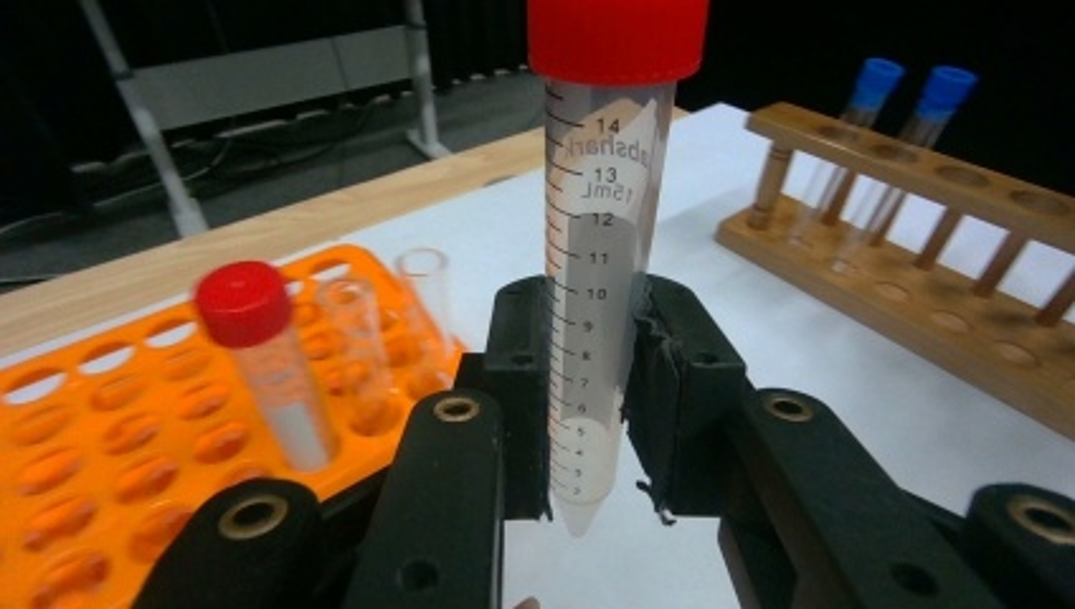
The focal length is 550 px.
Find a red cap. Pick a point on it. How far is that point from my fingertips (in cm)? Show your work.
Where the fingertips would meet: pixel (584, 341), depth ≈ 11.4 cm
Red cap: pixel (622, 44), depth ≈ 5.6 cm
Forward = object depth − fingertip depth = 5.6 − 11.4 = -5.8 cm
Right of the fingertips ≈ -0.1 cm
Down from the fingertips ≈ -3.4 cm
Total distance = √(forward² + right² + down²) = √((-5.8)² + (-0.1)² + (-3.4)²) = 6.7 cm
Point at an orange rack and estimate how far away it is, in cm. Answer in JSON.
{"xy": [135, 432], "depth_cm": 18.5}
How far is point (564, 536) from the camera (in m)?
0.207
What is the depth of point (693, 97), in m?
1.257
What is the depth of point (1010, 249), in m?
0.276
